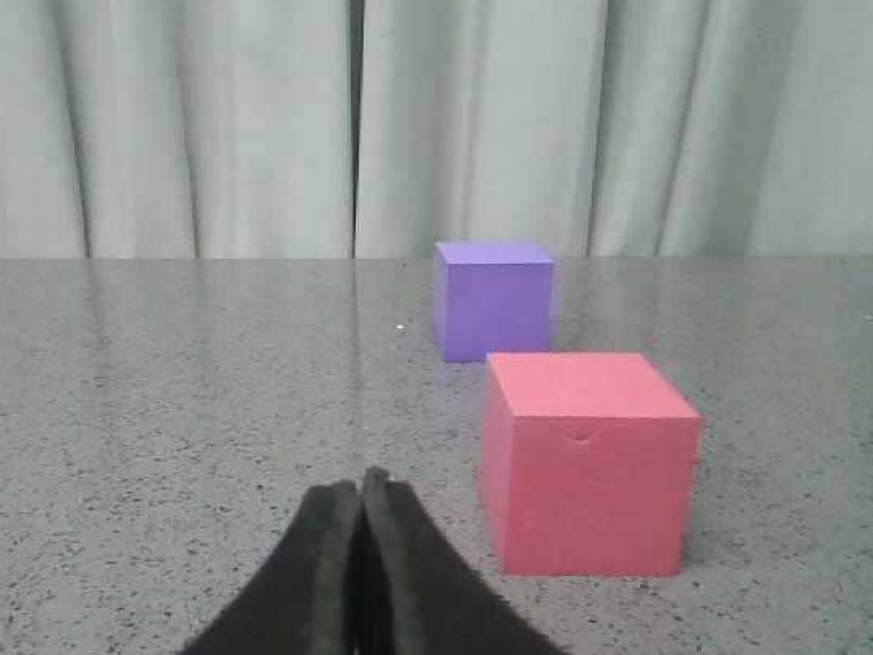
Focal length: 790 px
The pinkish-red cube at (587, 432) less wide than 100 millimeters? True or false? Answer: true
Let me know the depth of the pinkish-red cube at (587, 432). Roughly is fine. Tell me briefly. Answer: It's about 254 millimeters away.
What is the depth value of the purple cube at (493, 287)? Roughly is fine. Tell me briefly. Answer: 449 millimeters, roughly.
